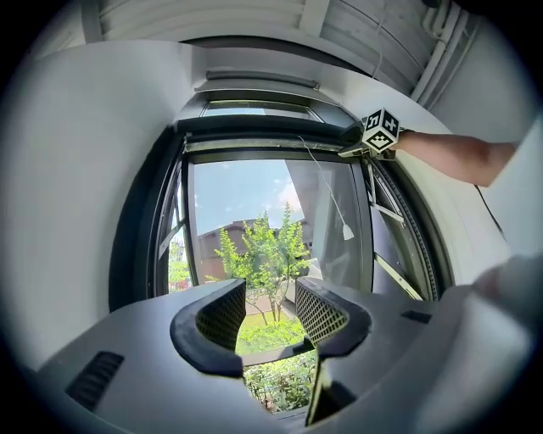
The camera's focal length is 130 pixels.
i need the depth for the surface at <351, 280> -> 19.2 inches
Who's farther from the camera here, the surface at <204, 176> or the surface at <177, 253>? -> The surface at <204, 176>
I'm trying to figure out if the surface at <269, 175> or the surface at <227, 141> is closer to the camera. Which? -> The surface at <227, 141>
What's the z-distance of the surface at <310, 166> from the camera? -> 18.2 inches
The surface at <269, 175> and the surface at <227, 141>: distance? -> 6.7 inches
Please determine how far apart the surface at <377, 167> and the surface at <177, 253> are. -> 28.3 inches
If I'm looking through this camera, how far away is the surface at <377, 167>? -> 15.4 inches
